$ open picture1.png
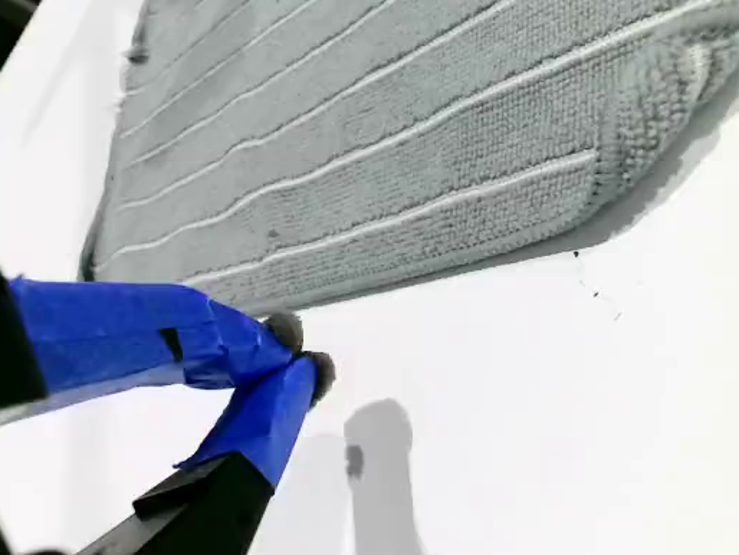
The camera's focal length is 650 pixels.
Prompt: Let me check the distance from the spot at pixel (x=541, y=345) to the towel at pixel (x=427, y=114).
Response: Roughly 7 centimeters.

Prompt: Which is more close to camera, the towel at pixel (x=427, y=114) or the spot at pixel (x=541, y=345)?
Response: Going with the spot at pixel (x=541, y=345).

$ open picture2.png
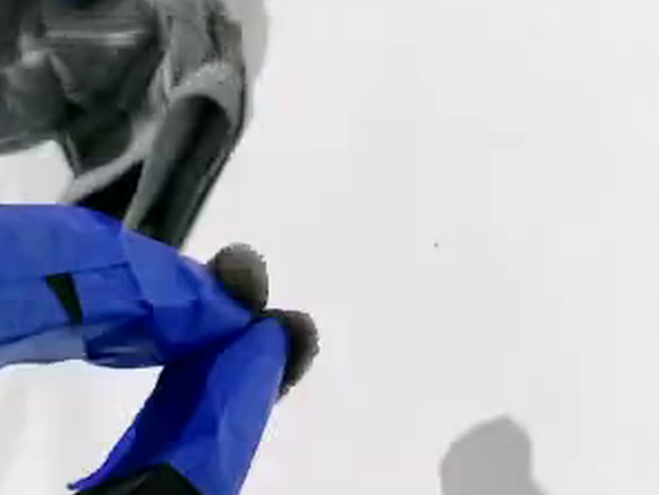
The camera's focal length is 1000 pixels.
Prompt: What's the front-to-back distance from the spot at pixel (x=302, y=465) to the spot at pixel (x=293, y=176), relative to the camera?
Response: 4 centimeters, approximately.

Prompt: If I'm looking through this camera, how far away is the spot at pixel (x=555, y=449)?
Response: About 14 centimeters from the camera.

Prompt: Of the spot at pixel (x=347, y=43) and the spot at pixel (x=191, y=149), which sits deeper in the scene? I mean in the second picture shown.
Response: I think the spot at pixel (x=191, y=149).

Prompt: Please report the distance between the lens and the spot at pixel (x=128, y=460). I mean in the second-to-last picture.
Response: Maybe 23 centimeters.

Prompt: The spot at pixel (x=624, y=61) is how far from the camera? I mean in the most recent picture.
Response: Maybe 15 centimeters.

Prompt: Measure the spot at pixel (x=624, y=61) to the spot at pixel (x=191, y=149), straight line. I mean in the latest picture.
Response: Somewhere around 16 centimeters.

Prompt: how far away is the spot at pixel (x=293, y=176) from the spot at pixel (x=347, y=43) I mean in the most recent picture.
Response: 3 centimeters

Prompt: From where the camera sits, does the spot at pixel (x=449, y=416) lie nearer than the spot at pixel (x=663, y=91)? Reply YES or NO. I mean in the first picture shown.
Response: NO

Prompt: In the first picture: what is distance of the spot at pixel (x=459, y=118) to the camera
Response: Approximately 15 centimeters.

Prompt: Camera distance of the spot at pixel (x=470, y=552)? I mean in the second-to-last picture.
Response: Somewhere near 13 centimeters.

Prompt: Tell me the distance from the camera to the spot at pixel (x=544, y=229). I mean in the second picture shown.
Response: Estimated at 16 centimeters.

